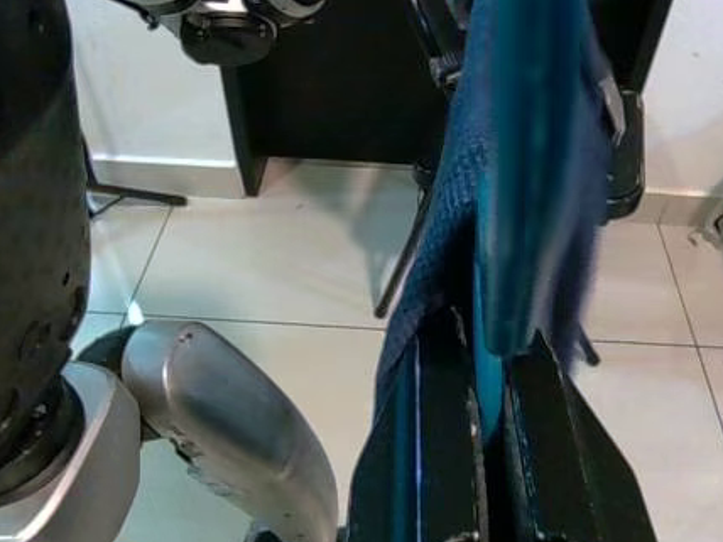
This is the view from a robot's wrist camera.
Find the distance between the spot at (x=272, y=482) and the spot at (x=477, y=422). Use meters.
0.538 meters
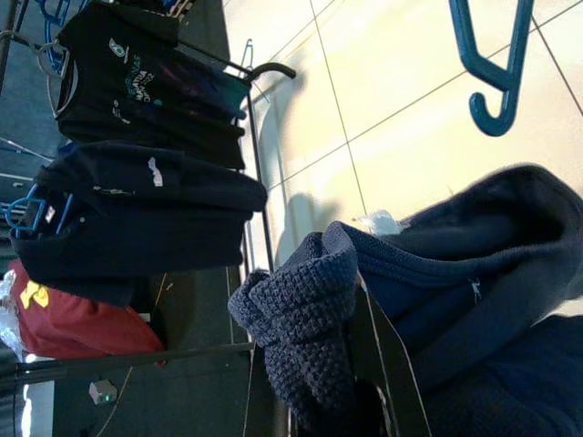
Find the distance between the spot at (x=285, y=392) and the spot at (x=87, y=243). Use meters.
0.853 meters
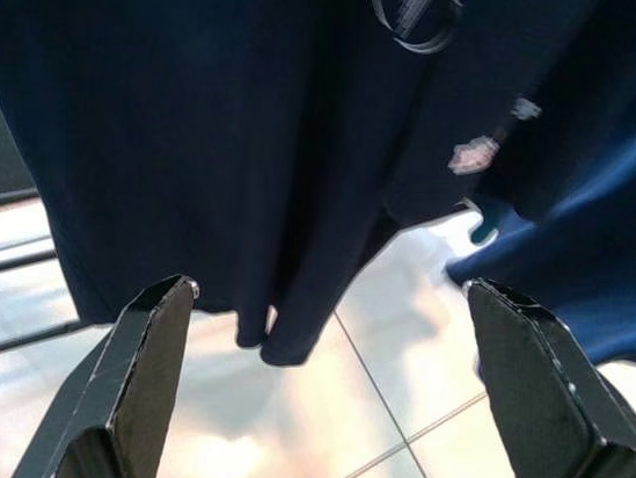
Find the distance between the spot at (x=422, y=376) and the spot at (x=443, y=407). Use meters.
0.061 meters
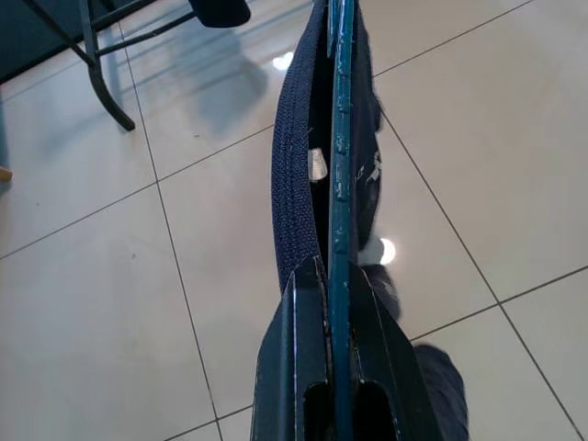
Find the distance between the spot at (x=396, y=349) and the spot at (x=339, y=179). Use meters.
0.039 meters
